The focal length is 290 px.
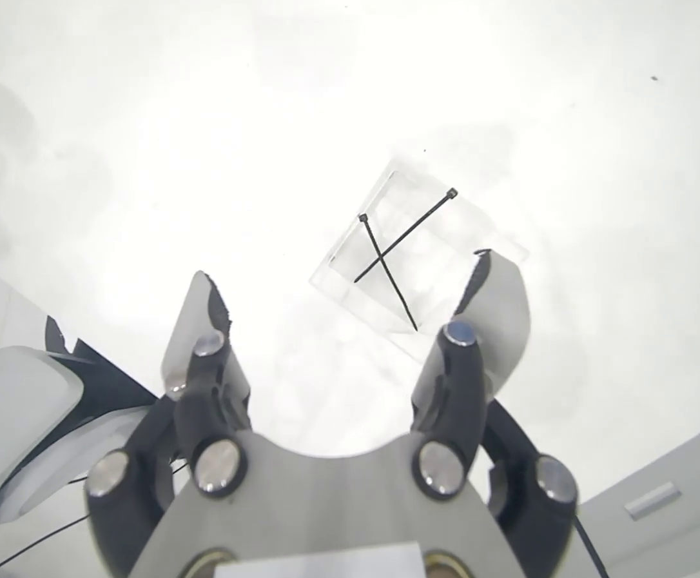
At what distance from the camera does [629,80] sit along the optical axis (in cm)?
14.7

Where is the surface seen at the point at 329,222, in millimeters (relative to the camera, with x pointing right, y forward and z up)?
(-16, 213, 50)

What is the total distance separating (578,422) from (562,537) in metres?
0.206

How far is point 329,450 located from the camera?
288 mm

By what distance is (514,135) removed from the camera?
6.58 inches

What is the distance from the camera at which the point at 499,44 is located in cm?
15.2

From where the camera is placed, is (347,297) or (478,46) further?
(347,297)

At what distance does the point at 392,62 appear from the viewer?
0.543 feet

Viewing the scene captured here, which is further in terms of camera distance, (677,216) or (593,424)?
(593,424)

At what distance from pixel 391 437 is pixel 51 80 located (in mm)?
409

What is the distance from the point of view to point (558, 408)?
22.3 cm

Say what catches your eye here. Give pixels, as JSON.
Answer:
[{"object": "small clear tray", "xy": [477, 226]}]

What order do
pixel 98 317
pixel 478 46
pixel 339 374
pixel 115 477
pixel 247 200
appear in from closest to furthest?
pixel 115 477 < pixel 478 46 < pixel 247 200 < pixel 339 374 < pixel 98 317

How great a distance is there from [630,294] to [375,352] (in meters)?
0.178

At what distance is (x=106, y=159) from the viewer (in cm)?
23.3

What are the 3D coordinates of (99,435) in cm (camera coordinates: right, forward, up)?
(-40.4, 49.4, -23.3)

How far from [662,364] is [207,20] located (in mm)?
384

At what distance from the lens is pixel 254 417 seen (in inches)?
11.56
